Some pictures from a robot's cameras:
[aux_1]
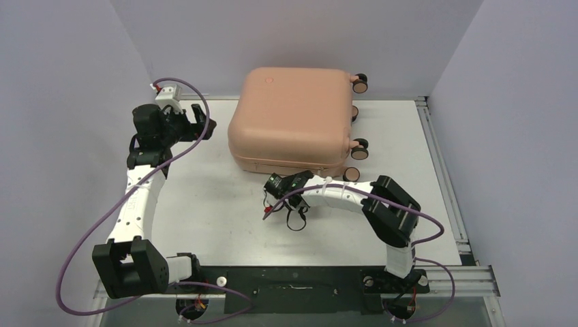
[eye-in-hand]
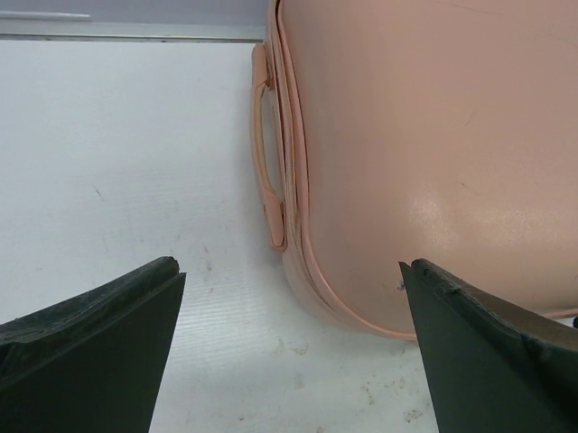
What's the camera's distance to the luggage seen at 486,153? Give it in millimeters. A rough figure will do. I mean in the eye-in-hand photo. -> I'd estimate 238 mm.
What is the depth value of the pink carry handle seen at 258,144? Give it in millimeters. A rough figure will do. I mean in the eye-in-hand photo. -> 370 mm or so.
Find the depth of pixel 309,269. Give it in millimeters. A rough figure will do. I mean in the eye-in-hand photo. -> It's roughly 286 mm from the lens.
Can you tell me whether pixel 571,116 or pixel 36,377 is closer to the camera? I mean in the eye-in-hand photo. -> Pixel 36,377, I think.
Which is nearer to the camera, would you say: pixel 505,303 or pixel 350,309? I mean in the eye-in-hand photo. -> Should be pixel 505,303.
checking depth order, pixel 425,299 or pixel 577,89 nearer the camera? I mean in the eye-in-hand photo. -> Pixel 425,299 is closest.
